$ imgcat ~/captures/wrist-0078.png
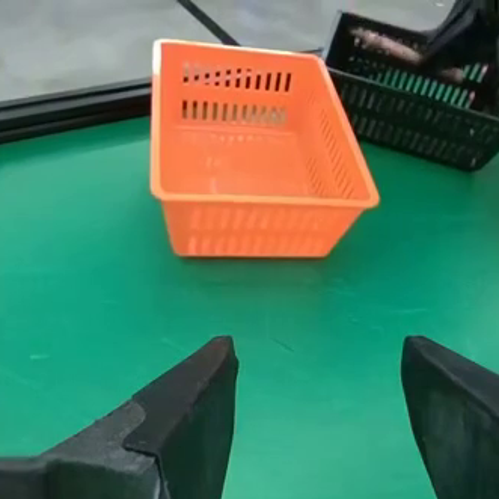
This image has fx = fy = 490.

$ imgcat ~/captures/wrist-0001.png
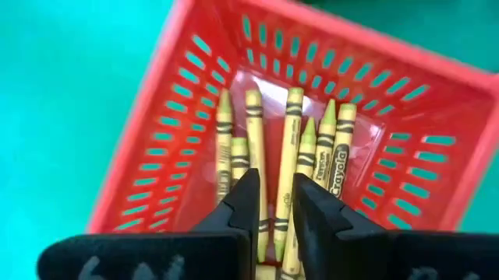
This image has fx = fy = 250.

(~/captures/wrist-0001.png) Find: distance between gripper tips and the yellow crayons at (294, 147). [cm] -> 2.9 centimeters
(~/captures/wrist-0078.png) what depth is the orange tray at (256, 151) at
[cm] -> 35.1 centimeters
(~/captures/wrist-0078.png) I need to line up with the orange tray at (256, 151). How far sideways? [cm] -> left: 2.3 centimeters
